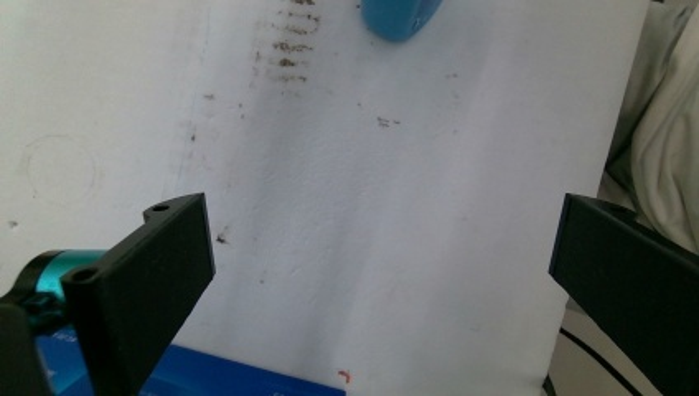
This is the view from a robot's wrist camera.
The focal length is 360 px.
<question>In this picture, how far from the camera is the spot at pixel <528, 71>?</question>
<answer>About 25.3cm</answer>
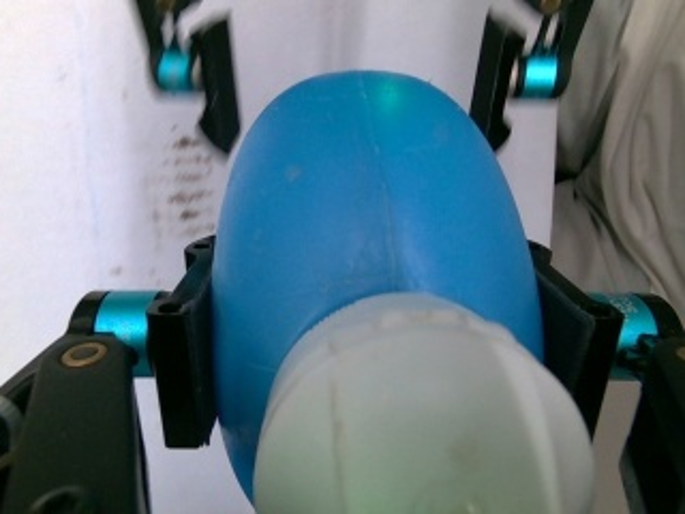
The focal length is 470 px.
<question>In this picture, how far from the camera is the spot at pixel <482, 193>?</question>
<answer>About 8.8cm</answer>
